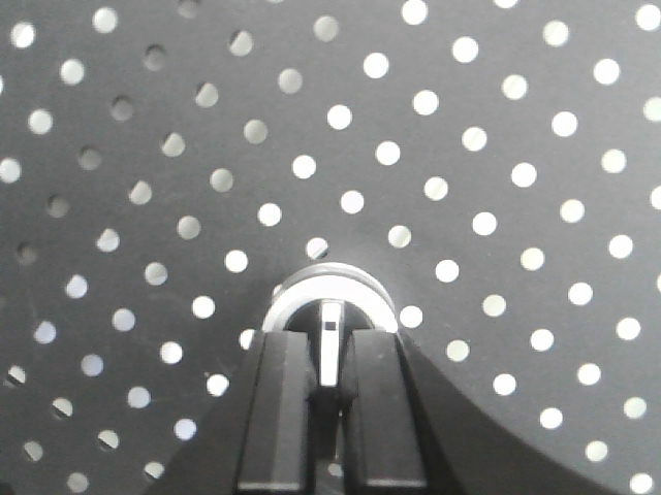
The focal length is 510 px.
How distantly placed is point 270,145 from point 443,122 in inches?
1.90

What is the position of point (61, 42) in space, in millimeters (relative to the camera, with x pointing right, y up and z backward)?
(-72, 51, -139)

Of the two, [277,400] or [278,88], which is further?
[278,88]

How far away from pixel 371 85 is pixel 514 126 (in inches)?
1.60

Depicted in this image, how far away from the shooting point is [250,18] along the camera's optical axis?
0.137 metres

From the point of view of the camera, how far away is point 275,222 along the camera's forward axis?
145 millimetres

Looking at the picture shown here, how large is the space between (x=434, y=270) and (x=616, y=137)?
61mm

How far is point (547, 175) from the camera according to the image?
14.2 centimetres

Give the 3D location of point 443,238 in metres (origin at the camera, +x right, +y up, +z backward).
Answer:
(0.032, -0.002, -0.145)

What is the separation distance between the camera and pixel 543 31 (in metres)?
0.136

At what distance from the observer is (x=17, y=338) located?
0.489 feet

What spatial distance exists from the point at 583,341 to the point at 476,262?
39 mm

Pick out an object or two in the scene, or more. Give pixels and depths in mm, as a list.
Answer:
- knob (331,284): 131 mm

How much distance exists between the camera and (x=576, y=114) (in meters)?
0.140

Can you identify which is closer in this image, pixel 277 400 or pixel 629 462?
pixel 277 400

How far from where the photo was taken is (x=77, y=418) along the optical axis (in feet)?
0.498

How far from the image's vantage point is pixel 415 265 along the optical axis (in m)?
0.146
